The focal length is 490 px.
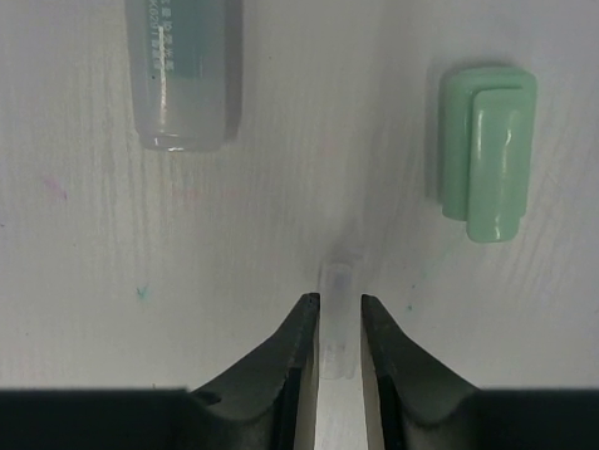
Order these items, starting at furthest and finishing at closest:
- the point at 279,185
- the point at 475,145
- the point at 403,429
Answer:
the point at 279,185 > the point at 475,145 > the point at 403,429

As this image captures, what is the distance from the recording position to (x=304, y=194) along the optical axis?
0.146m

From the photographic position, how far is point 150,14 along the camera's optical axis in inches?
4.72

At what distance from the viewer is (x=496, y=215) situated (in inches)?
5.04

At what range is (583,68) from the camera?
0.425ft

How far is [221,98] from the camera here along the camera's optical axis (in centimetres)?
13.0

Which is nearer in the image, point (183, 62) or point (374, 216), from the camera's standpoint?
point (183, 62)

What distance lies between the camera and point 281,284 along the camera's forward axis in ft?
0.515

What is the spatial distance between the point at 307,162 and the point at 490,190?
0.052m

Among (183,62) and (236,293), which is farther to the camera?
(236,293)

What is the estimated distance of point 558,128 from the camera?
0.444 feet

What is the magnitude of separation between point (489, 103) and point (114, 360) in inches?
5.61

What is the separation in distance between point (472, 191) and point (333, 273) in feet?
0.167

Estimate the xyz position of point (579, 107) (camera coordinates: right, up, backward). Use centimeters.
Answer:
(7.9, 3.3, -13.3)

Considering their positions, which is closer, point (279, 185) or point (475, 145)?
point (475, 145)

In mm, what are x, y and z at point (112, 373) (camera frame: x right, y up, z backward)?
(-64, -51, -172)

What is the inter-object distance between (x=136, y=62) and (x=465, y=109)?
0.083m

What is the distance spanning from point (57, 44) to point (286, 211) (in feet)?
0.244

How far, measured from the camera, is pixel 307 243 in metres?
0.152

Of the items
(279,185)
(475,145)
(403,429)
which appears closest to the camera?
(403,429)

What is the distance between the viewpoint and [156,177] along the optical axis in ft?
0.482

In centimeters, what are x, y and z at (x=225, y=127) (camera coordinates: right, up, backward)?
(-2.0, 2.7, -14.0)

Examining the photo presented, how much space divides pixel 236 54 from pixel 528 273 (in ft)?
0.360
